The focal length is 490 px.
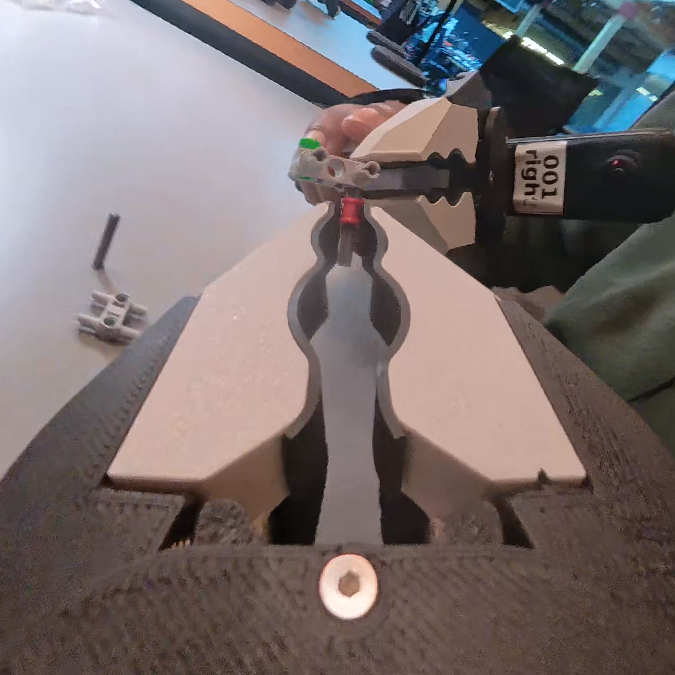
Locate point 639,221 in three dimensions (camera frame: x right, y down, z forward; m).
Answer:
(0.148, -0.058, 0.228)

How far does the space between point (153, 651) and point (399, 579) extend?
0.079 ft

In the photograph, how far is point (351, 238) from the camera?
0.138 metres

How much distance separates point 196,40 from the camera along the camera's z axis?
59.2 cm

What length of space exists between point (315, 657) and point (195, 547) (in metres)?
0.019

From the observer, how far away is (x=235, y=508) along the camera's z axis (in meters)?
0.065

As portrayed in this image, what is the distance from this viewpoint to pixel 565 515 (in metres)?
0.065

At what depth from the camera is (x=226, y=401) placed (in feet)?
0.256

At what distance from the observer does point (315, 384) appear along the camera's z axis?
0.265ft

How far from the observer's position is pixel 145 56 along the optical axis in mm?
468

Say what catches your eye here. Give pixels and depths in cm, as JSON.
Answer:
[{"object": "grey connector", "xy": [110, 314], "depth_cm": 21.3}, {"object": "black axle", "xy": [106, 242], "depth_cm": 22.7}]

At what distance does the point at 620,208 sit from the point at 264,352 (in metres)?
0.220

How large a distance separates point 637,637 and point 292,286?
7.2 centimetres

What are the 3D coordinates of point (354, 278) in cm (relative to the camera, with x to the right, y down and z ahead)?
(1.3, -4.7, 35.9)

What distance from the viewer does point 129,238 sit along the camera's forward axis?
263mm
